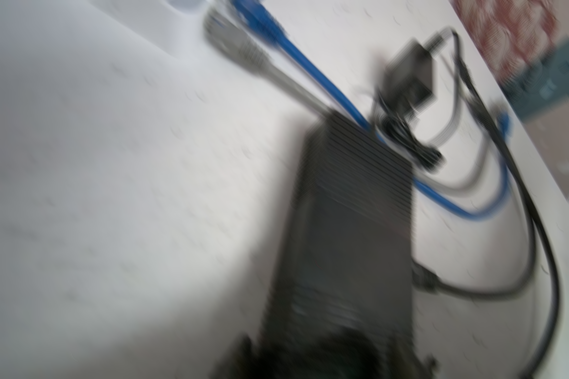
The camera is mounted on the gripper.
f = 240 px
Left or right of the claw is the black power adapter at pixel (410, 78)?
right

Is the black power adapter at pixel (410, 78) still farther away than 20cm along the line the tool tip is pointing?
no

